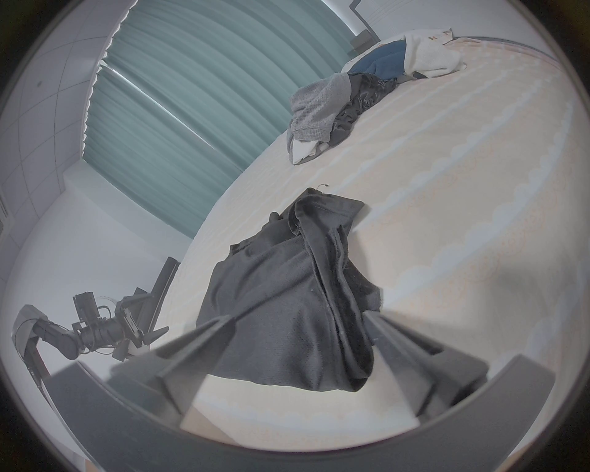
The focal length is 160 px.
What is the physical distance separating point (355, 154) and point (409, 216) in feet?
0.49

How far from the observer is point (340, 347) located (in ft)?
0.29

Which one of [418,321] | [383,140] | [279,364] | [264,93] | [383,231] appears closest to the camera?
[418,321]

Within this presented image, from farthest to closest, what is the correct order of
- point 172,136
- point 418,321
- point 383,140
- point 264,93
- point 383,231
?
point 172,136, point 264,93, point 383,140, point 383,231, point 418,321

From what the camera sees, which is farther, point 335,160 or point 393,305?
point 335,160

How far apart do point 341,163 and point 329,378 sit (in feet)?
0.86

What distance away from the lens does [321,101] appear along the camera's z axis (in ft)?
0.83

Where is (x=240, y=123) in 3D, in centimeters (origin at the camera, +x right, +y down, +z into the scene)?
(-51.3, -107.8, 128.2)

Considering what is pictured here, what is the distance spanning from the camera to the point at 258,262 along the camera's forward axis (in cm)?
17.9

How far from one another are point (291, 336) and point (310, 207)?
13.2 cm

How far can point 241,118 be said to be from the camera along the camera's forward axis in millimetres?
1249

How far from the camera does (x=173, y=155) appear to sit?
143.8 centimetres

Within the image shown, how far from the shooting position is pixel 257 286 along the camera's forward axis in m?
0.17

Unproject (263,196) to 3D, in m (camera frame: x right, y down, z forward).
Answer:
(-0.085, -0.109, 0.424)

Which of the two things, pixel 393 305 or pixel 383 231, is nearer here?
pixel 393 305

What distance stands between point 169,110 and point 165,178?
2.843 feet

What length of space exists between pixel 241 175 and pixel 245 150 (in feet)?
1.44

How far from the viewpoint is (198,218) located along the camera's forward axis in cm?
213.7

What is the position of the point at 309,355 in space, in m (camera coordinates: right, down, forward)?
(0.011, 0.089, 0.101)

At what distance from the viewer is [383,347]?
2.63 inches

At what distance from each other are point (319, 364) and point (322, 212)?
141 millimetres

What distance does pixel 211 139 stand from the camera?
137.9 cm
